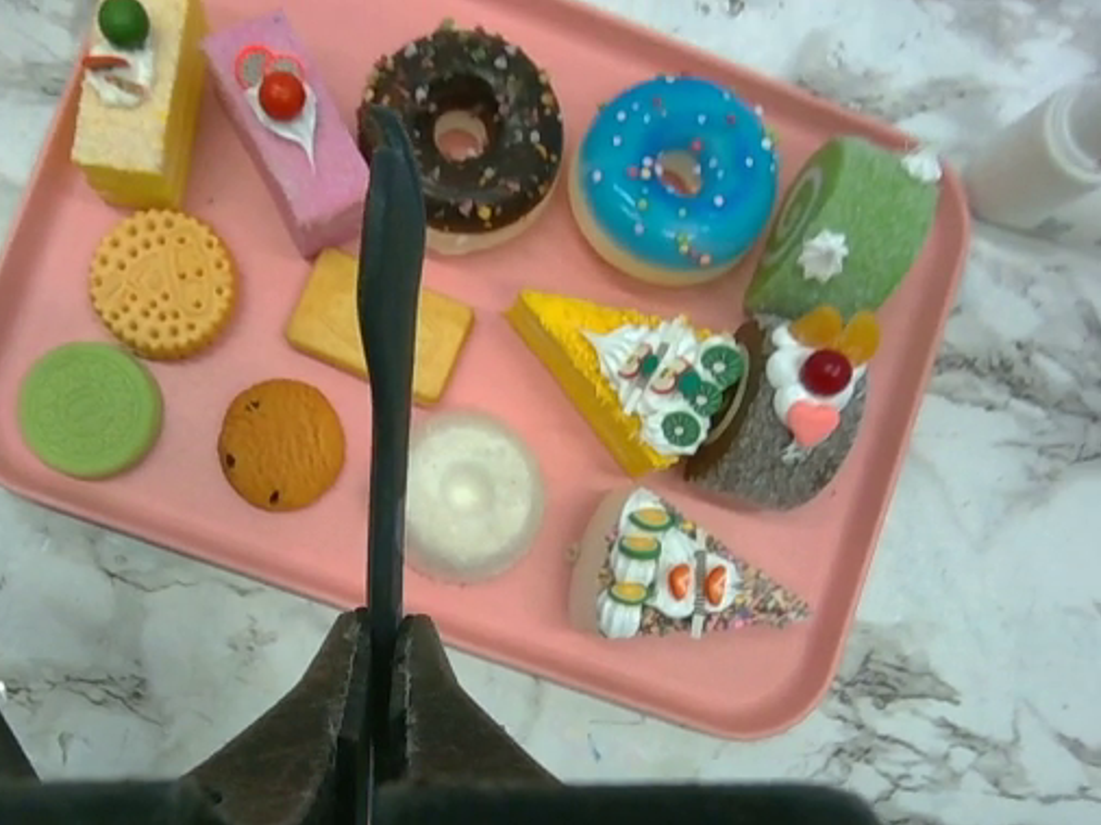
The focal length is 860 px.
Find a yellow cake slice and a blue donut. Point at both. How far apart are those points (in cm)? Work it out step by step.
Yellow cake slice: pixel (133, 140), depth ≈ 25.5 cm
Blue donut: pixel (675, 231), depth ≈ 26.8 cm
Offset across the image ≈ 16.8 cm
Depth offset = 26.8 - 25.5 = 1.3 cm
Distance = √(offset across the image² + depth offset²) = √(16.8² + 1.3²) = 16.9 cm
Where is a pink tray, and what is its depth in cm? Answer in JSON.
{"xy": [743, 684], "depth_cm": 29.7}
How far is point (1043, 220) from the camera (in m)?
0.294
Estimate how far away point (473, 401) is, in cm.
29.3
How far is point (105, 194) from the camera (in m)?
0.276
